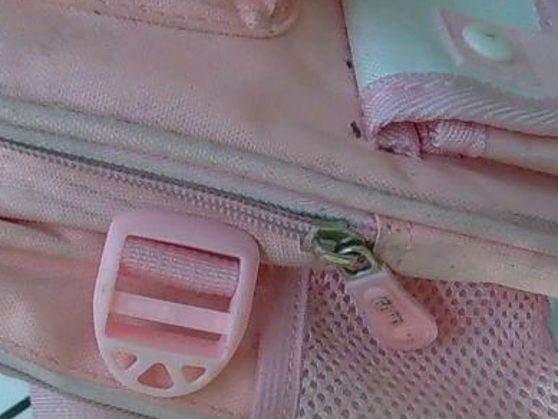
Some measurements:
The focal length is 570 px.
Prompt: Which is the more distant of point 230,165 and point 554,373?
Response: point 554,373

Prompt: So how far away from us is point 201,240 in this picture, in metres?
Response: about 0.116 meters

Prompt: Could you estimate how far point 142,142 is from the camera, in metres?
Response: about 0.109 meters

Prompt: Quick one: depth of point 342,105, in metres?
Response: about 0.130 meters

Prompt: What is the true 3D distance from point 82,376 to point 201,240, in metres?
Response: about 0.040 meters

